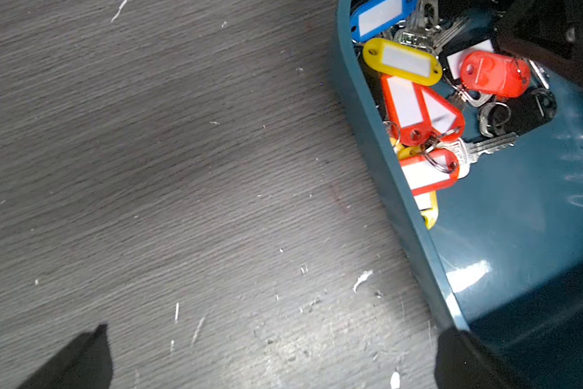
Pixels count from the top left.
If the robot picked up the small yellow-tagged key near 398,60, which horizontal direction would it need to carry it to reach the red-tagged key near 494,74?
Right.
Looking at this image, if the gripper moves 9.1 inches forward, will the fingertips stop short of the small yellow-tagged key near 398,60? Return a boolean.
False
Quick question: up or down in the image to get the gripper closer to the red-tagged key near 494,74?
Up.
